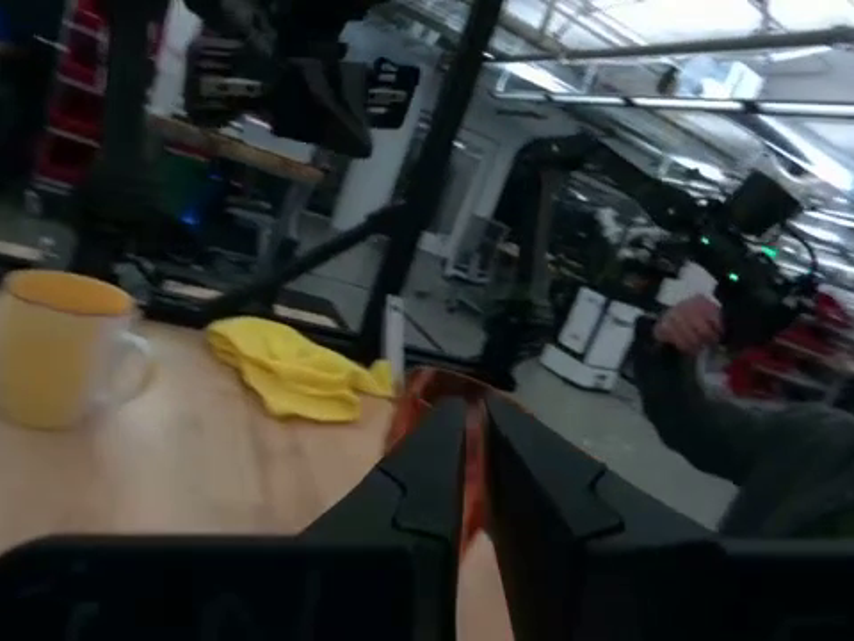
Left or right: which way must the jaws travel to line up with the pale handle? left
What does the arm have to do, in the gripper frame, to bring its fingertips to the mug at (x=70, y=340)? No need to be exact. 26 centimetres left, 9 centimetres down, 28 centimetres forward
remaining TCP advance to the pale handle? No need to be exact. about 32 centimetres
